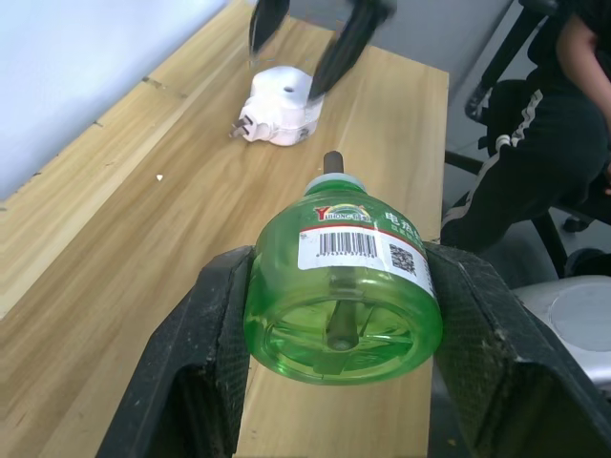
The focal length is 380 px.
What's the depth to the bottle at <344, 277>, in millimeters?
70
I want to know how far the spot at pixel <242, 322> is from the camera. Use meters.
0.078
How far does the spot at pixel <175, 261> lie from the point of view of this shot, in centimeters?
23.3
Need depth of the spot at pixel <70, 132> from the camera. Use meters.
0.302
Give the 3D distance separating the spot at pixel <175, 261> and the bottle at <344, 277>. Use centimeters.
18.5
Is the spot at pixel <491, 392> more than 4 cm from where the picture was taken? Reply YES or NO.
YES
